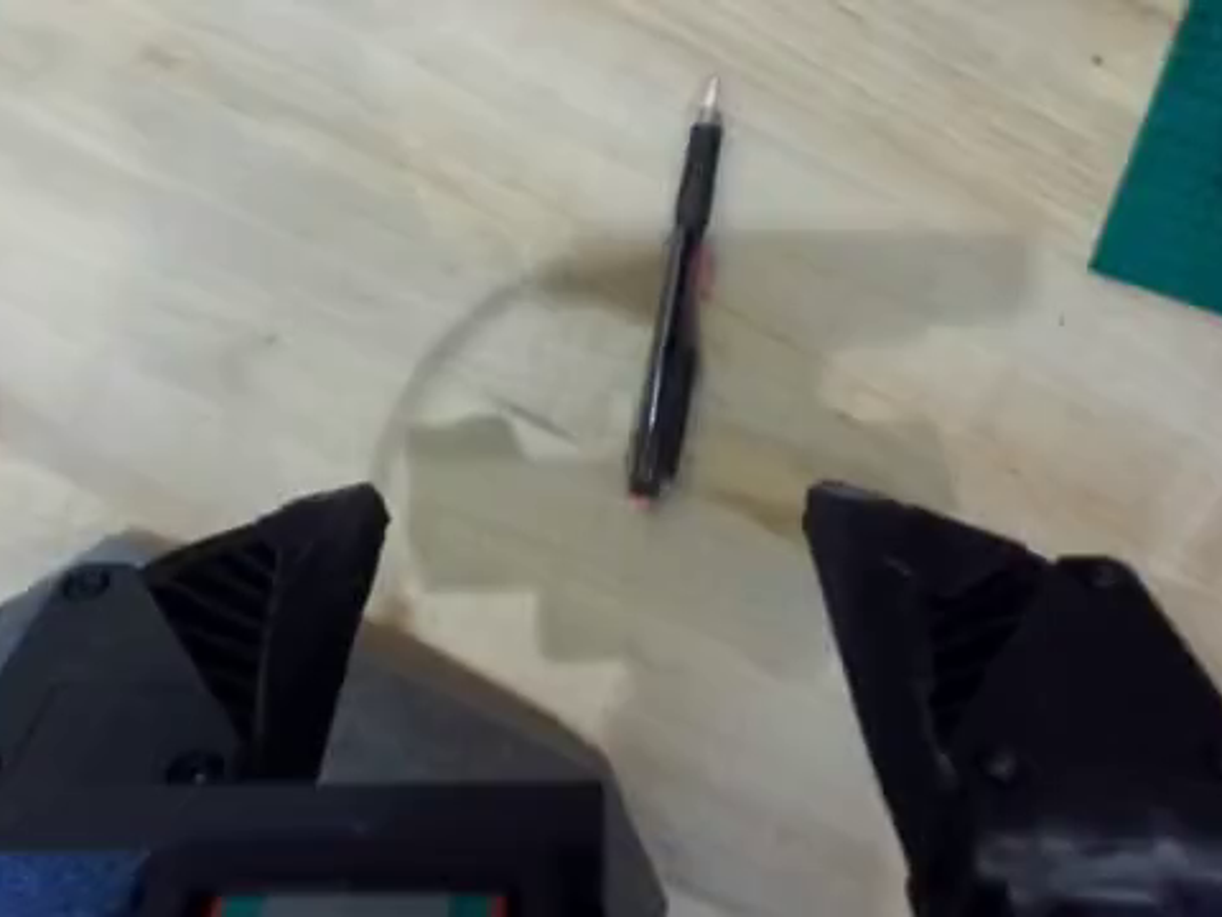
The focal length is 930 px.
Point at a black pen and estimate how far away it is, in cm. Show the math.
Location: (670, 370)
Edges: (647, 504), (719, 108)
Span in the image = sqrt((719 - 647)**2 + (504 - 108)**2) = 402 px
Actual span ~ 13.8 cm
Depth = focal length * actual span / span in the image = 930 * 13.8 / 402 = 31.9 cm
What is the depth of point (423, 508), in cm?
33.4
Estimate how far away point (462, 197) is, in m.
0.323
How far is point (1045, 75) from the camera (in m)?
0.317
